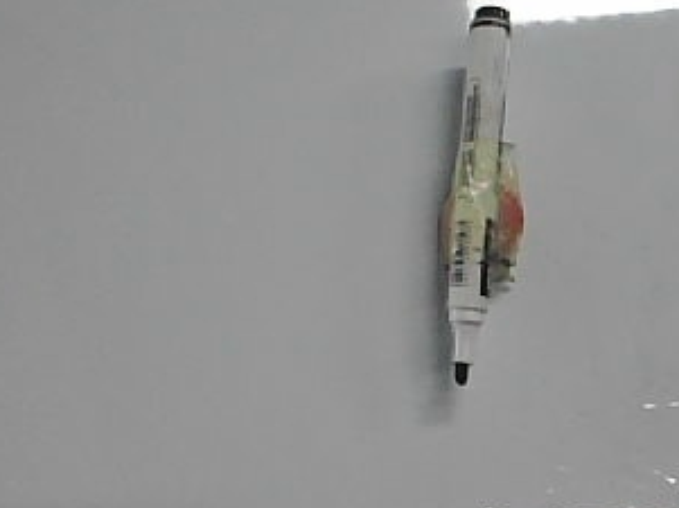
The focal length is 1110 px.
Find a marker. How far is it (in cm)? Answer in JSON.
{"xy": [483, 206], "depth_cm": 38.8}
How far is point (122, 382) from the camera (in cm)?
39.7
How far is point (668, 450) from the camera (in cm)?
39.4
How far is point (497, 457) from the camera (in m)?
0.393
